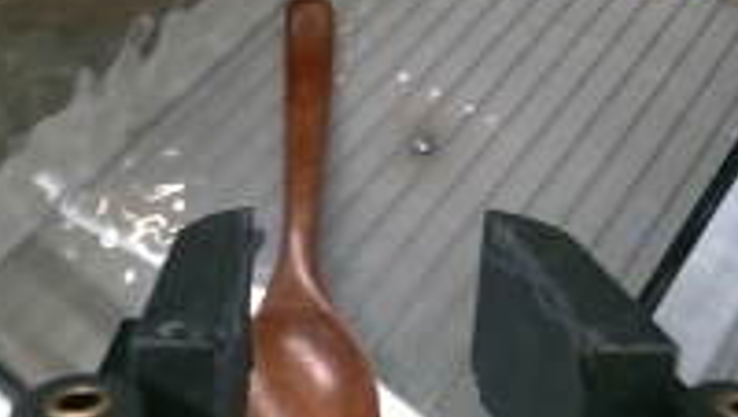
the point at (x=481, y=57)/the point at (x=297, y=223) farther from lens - the point at (x=481, y=57)
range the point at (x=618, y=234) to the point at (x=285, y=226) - 8.9 cm
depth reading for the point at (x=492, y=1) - 27.7 cm
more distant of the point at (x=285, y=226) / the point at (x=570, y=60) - the point at (x=570, y=60)
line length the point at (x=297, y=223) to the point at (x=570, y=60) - 10.7 cm
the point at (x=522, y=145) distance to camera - 24.0 cm
